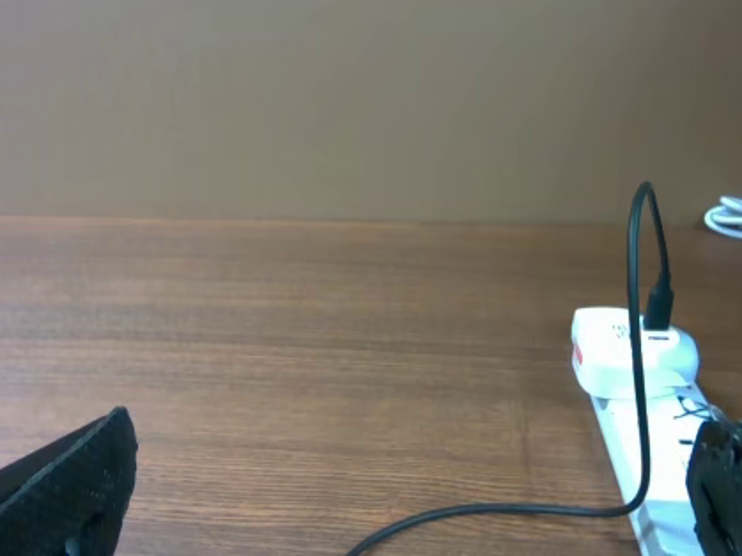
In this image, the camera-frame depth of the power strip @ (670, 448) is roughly 31.2 cm.
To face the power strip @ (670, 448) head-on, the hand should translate 13.9 cm to the right and 16.4 cm down.
